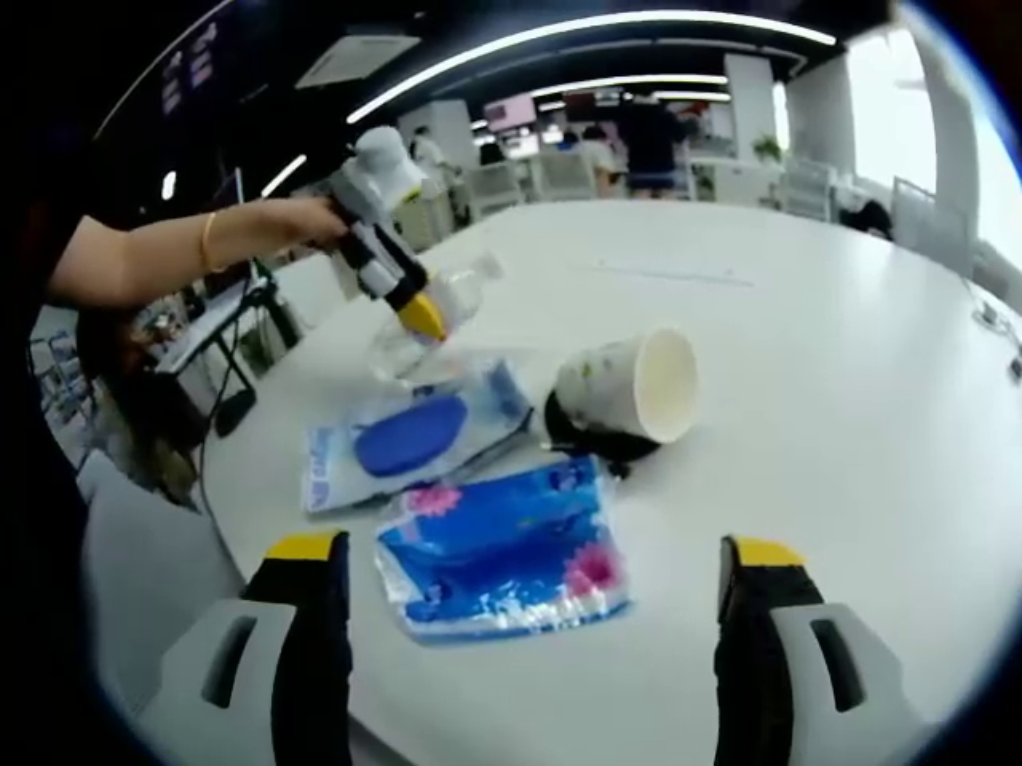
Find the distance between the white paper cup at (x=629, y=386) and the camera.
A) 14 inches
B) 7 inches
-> B
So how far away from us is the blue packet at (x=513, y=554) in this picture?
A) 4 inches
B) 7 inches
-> B
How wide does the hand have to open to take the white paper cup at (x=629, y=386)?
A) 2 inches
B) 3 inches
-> A
